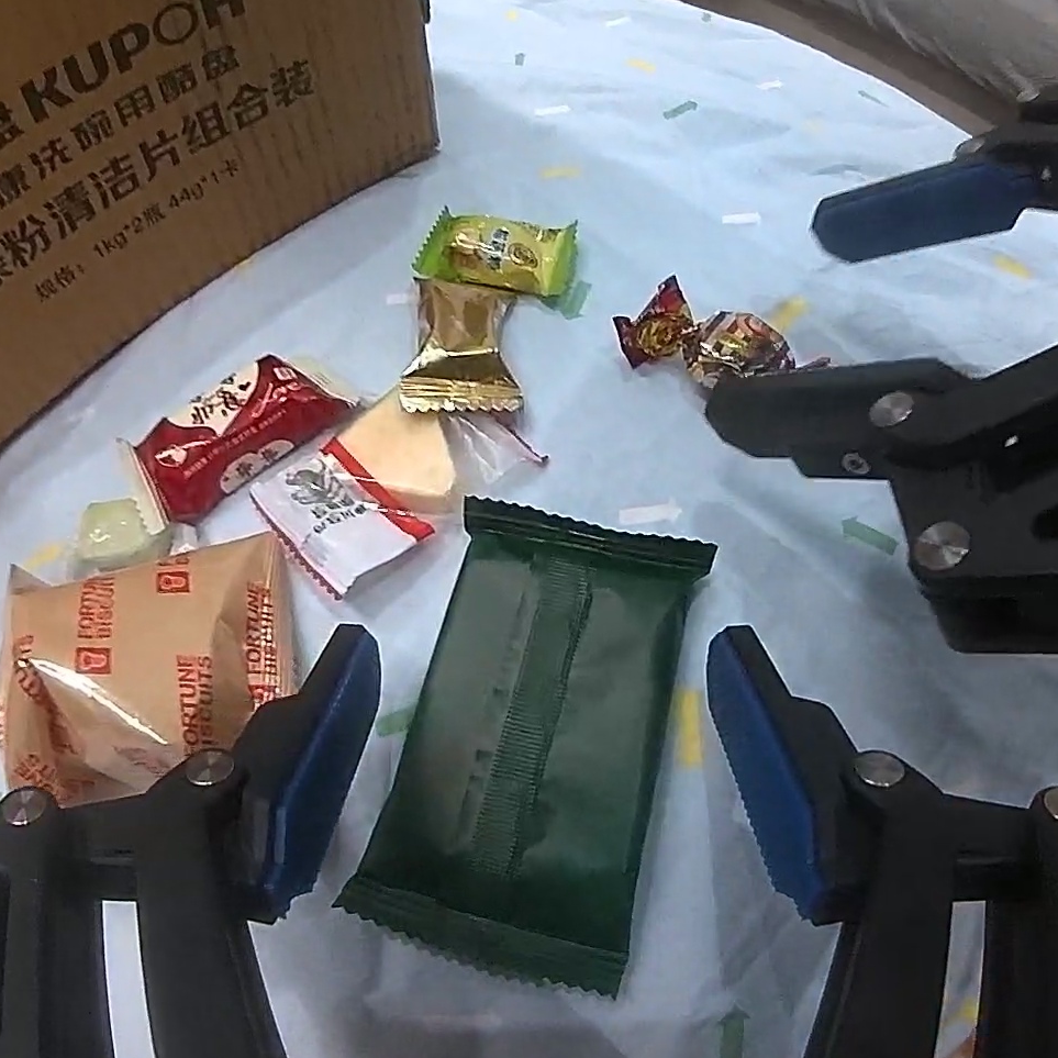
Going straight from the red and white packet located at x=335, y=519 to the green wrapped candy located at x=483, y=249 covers 0.09 m.
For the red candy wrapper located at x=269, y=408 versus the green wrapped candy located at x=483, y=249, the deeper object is the green wrapped candy.
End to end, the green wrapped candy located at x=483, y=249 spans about 0.04 m.
